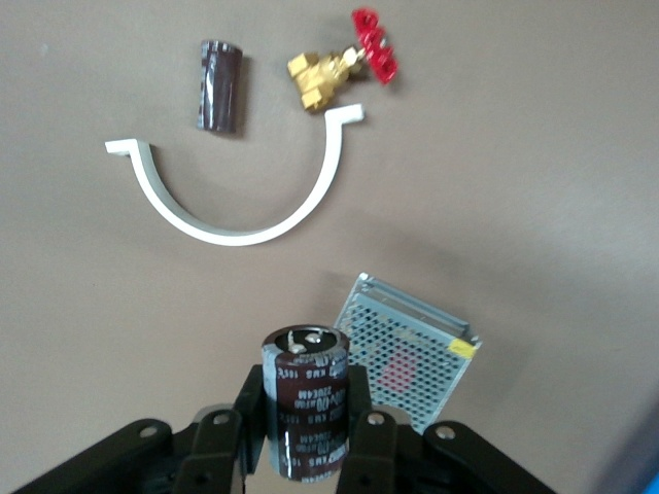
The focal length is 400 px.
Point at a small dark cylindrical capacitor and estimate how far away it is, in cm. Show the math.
Pixel: (305, 357)
Endpoints: (268, 403), (346, 403)
Size in pixels = 346 − 268 = 78 px
Real size ≈ 2.6 cm
Distance from the camera = focal length × real size ÷ size in pixels = 400 × 2.6 ÷ 78 = 13.3 cm
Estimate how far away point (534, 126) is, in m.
0.296
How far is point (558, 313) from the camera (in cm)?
32.3
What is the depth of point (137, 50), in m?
0.311
